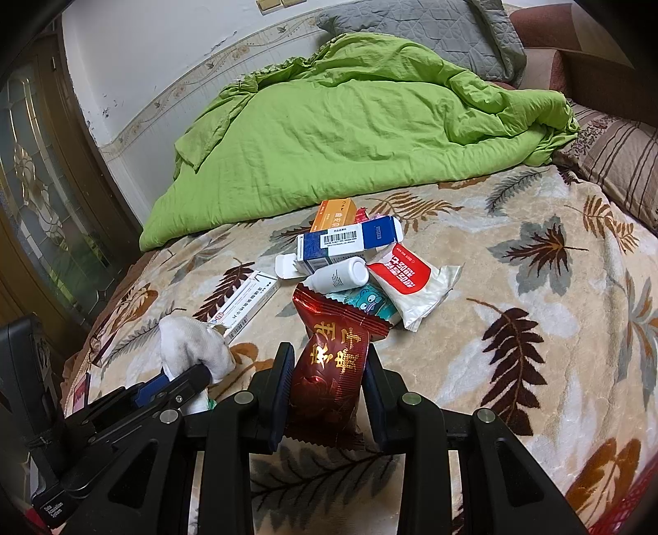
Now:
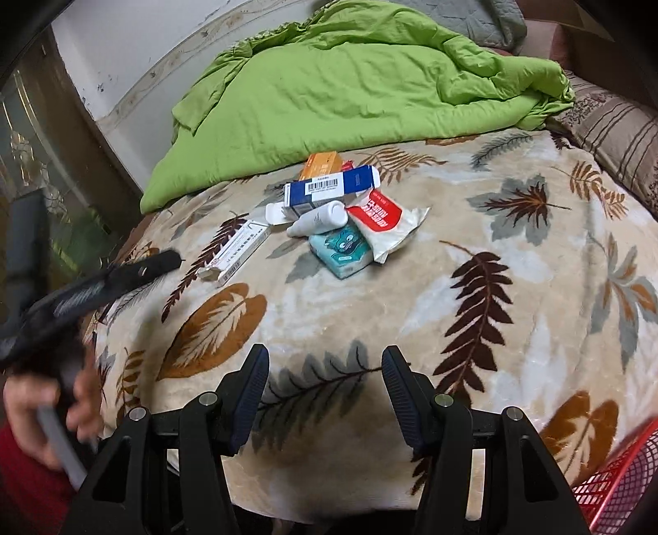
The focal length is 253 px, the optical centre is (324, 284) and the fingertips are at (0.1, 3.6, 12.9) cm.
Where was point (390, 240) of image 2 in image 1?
[421, 304]
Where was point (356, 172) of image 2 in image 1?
[376, 224]
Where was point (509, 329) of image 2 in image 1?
[544, 391]
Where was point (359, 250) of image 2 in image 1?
[383, 313]
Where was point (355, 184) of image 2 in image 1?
[376, 238]
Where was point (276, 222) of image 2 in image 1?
[287, 275]
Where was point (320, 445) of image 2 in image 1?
[349, 526]
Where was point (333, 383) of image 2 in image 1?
[362, 463]
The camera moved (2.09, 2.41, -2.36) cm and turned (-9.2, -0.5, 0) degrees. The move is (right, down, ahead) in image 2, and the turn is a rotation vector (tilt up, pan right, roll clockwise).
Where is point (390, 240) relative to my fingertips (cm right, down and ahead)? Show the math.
Match in image 1: (421, 304)
Lens distortion: small
With the camera's turn undone = (421, 304) rotated by (9.2, 0.5, 0) degrees = (424, 263)
Disparity in x = 424 - 390 = 34 px
Pixels from centre = 424 - 324 = 100 px
Depth = (focal length × move right - pixels from centre × move ahead) / disparity = (253 × 2.09 - 100 × (-2.36)) / 34 = (528.77 - (-236)) / 34 = 764.77 / 34 = 22.5 cm
Right of the camera ≈ 6.1 cm
Down from the camera ≈ -4.1 cm
From the fingertips = (right, down, depth) - fingertips = (6.1, -4.1, 22.5) - (0.1, 3.6, 12.9) = (6.0, -7.7, 9.6) cm
Between the fingers? no
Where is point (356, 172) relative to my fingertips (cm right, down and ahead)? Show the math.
Match in image 1: (376, 224)
Lens distortion: small
With the camera's turn undone = (376, 224) rotated by (9.2, 0.5, 0) degrees = (381, 179)
Disparity in x = 381 - 356 = 25 px
Pixels from centre = 381 - 324 = 57 px
Depth = (focal length × move right - pixels from centre × move ahead) / disparity = (253 × 2.09 - 57 × (-2.36)) / 25 = (528.77 - (-134.52)) / 25 = 663.29 / 25 = 26.5 cm
Right of the camera ≈ 3.6 cm
Down from the camera ≈ -12.8 cm
From the fingertips = (right, down, depth) - fingertips = (3.6, -12.8, 26.5) - (0.1, 3.6, 12.9) = (3.5, -16.4, 13.6) cm
Between the fingers? no
